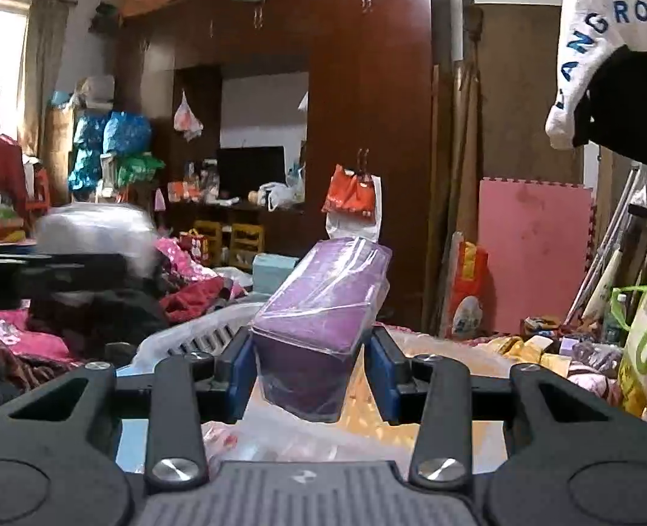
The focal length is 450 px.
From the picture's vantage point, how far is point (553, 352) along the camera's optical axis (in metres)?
1.388

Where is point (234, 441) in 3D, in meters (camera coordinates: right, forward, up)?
(-0.062, 0.300, -0.127)

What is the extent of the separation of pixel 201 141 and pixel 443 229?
1.986 metres

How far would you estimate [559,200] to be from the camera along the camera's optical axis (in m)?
2.475

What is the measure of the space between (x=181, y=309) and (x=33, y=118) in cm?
309.5

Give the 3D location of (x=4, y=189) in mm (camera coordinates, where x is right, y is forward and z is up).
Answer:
(-2257, 2603, 479)

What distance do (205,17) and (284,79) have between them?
2.498 feet

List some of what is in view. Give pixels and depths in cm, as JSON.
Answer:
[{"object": "hanging white lettered garment", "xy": [615, 23], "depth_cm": 93.7}]

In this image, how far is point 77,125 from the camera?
3.143 m

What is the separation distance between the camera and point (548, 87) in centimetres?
244.1

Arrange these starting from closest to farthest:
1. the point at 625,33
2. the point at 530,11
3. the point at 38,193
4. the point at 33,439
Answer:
the point at 33,439, the point at 625,33, the point at 530,11, the point at 38,193

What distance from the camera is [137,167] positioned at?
3061 mm

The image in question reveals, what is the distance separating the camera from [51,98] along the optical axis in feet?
10.517

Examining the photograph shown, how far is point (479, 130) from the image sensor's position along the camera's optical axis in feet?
8.723

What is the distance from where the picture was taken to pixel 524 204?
256.7cm

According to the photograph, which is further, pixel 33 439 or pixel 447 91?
pixel 447 91

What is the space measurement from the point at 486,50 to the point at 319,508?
3.074 metres
